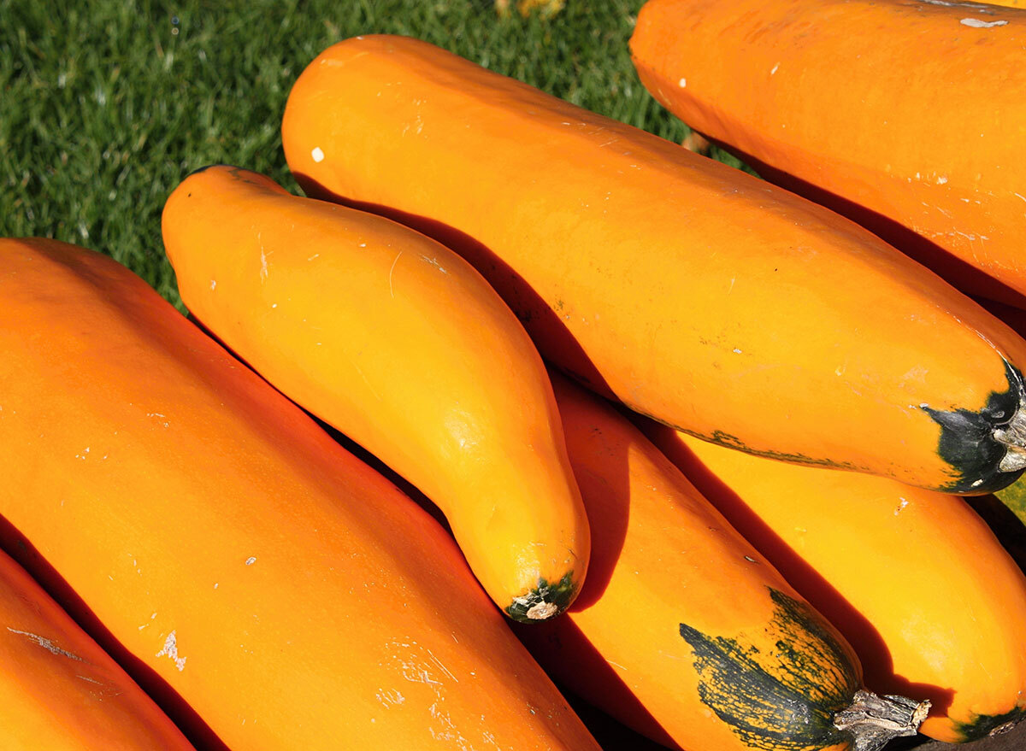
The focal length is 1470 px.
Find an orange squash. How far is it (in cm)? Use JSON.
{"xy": [393, 366], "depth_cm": 62.8}
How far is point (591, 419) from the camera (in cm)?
71.6
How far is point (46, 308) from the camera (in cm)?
69.1
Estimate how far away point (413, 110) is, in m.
0.771
